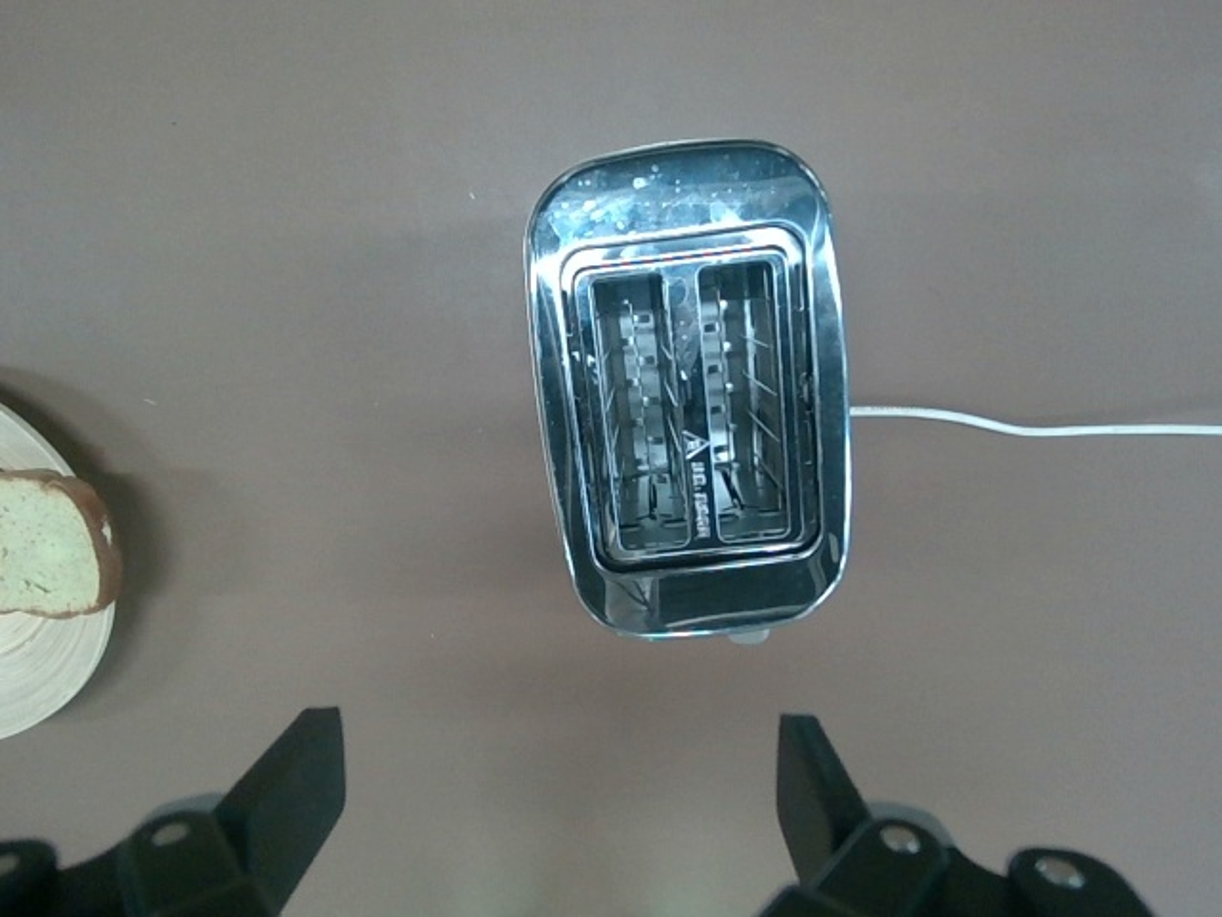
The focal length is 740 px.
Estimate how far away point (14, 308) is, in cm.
54.9
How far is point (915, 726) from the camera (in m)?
0.605
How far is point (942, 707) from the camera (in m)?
0.600
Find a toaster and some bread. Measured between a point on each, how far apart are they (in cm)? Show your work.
Toaster: pixel (688, 383), depth ~ 36.8 cm
Bread: pixel (50, 545), depth ~ 52.9 cm
Offset in the image plane ~ 45.6 cm
Depth offset = 52.9 - 36.8 = 16.1 cm
Distance = sqrt(offset in the image plane**2 + depth offset**2) = sqrt(45.6**2 + 16.1**2) = 48.4 cm
